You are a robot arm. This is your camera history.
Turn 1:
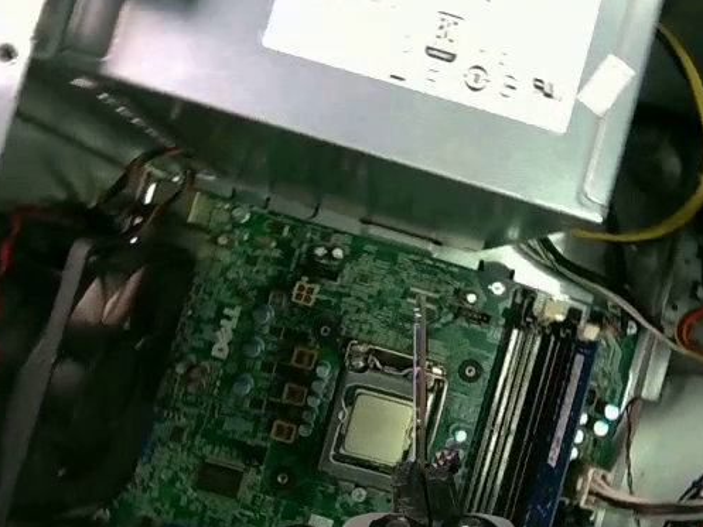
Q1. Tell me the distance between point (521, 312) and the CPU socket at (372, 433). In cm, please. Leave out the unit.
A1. 9.4

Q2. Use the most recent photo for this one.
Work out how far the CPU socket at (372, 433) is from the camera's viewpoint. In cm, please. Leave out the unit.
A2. 27.0

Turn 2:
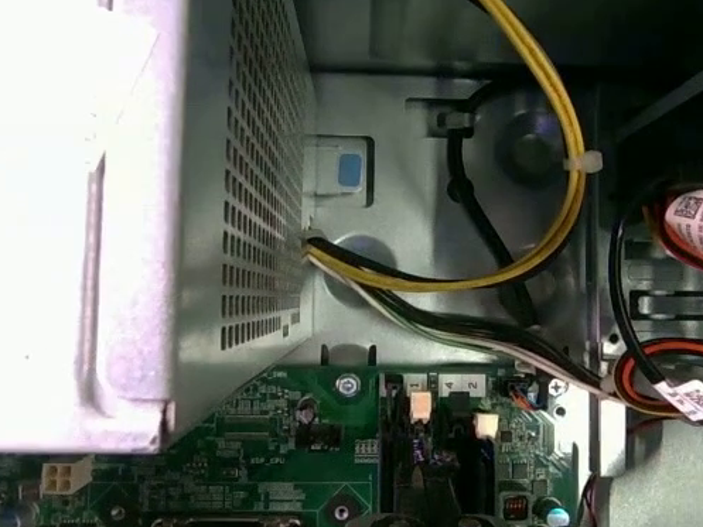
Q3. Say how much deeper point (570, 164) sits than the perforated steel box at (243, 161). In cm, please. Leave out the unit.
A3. 4.9

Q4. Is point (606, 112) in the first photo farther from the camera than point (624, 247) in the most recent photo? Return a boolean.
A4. False

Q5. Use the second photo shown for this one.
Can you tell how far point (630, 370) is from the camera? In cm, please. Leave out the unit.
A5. 16.7

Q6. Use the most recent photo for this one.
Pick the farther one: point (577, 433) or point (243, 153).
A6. point (577, 433)

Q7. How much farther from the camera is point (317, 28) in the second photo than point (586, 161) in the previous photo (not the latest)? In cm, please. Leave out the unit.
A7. 3.9

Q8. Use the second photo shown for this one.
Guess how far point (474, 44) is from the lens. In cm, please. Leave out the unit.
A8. 18.3

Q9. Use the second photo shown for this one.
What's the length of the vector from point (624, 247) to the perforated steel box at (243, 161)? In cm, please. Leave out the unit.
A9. 16.4

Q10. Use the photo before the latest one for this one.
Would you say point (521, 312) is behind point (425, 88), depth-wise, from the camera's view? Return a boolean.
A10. True

